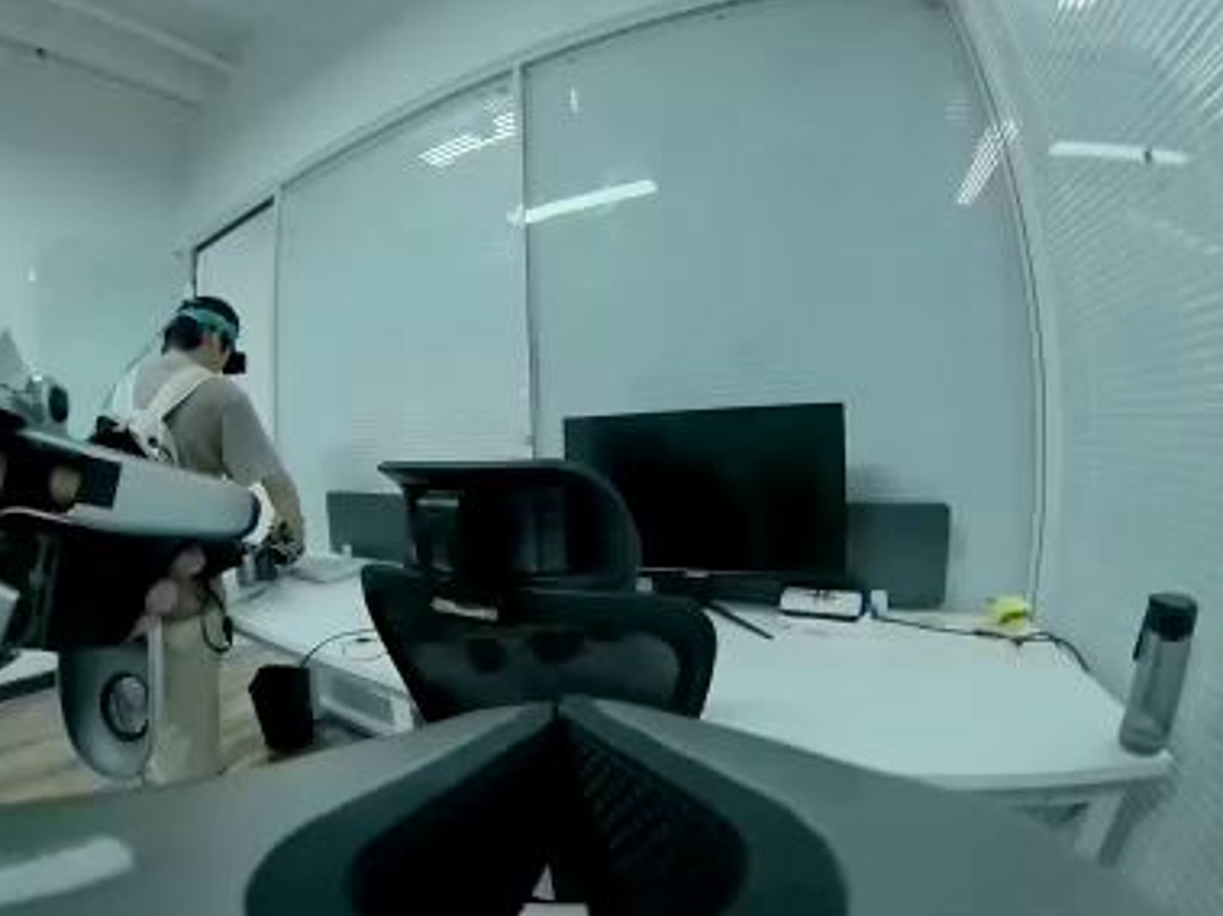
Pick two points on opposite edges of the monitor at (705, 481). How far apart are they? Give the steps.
Actual size ≈ 34.6 cm
Endpoints: (705, 411), (705, 572)
Size in the image = 572 - 411 = 161 px
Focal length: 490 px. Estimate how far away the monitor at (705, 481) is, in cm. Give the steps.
Depth = focal length * actual size / size in the image = 490 * 34.6 / 161 = 105.3 cm
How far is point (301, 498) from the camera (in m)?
1.935
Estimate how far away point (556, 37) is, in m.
1.252
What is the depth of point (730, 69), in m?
1.050
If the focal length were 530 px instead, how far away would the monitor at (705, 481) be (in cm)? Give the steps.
Depth = focal length * actual size / size in the image = 530 * 34.6 / 161 = 113.9 cm
